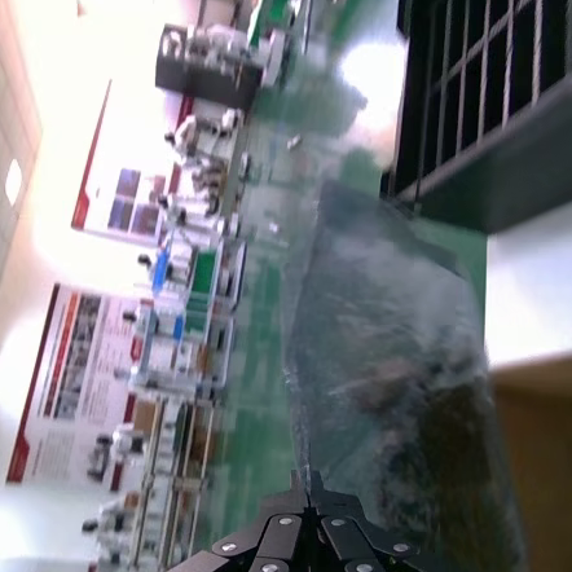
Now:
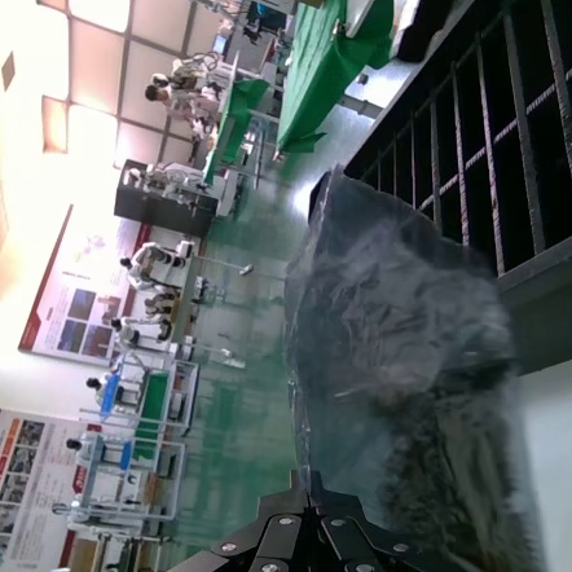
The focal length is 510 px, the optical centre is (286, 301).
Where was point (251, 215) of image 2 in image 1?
[299, 83]
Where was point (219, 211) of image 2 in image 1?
[264, 80]
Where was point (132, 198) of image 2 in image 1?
[173, 69]
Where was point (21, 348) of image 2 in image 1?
[73, 226]
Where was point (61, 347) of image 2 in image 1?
[111, 225]
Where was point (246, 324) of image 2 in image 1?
[292, 202]
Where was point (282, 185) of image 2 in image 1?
[333, 48]
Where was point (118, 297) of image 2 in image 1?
[163, 175]
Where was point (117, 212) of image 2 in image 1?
[158, 83]
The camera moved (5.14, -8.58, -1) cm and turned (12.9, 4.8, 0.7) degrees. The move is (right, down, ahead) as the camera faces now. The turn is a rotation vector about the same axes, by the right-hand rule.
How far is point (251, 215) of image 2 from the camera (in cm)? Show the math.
Same point in image 1: (299, 83)
Lens distortion: small
Without the rotation = (299, 83) rotated by (-12.9, -4.8, -0.7) degrees = (255, 209)
Shift in y = 209 - 215 = -6 px, too small to triangulate
Depth by eye: about 611.4 cm
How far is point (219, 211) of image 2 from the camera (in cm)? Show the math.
Same point in image 1: (264, 80)
Lens distortion: small
Without the rotation = (264, 80) rotated by (-12.9, -4.8, -0.7) degrees = (222, 206)
Shift in y = 206 - 211 = -5 px, too small to triangulate
Depth by eye: about 683.0 cm
